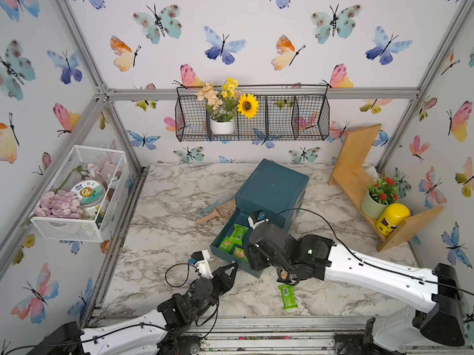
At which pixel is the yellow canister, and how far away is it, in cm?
(391, 216), 85.4 cm
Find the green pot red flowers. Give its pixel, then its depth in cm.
(379, 194), 87.9 cm
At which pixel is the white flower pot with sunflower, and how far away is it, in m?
(223, 106), 0.881 m
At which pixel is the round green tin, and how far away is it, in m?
(90, 193), 0.665 m
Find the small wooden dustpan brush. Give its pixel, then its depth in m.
(224, 208), 1.079 m
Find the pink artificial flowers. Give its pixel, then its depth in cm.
(60, 203), 60.6 cm
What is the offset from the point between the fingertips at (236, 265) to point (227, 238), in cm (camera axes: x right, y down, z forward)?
-3.4, -7.4, 6.7
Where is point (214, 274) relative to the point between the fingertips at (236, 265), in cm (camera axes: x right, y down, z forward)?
-5.8, -0.1, -9.3
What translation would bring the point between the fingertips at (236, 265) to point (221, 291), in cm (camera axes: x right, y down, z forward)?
-4.0, 4.7, -9.5
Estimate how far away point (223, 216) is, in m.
1.03
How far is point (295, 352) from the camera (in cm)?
75.2
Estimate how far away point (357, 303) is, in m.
0.84
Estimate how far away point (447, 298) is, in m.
0.40
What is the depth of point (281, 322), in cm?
81.8
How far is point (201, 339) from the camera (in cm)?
77.4
